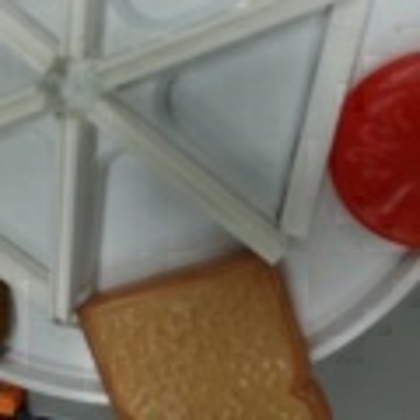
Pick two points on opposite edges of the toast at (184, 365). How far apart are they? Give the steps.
Real span: about 7.9 cm
Edge pixels: (110, 389), (300, 329)
Apparent span = sqrt((300 - 110)^2 + (389 - 329)^2) = 199 px
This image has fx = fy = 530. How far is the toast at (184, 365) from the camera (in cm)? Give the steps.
Depth = focal length * real span / apparent span = 530 * 7.9 / 199 = 21.0 cm
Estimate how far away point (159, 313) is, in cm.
20.2
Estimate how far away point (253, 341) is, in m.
0.197
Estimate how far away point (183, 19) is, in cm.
16.7
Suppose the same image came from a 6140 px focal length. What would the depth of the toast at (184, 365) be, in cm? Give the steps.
Depth = focal length * real span / apparent span = 6140 * 7.9 / 199 = 243.7 cm
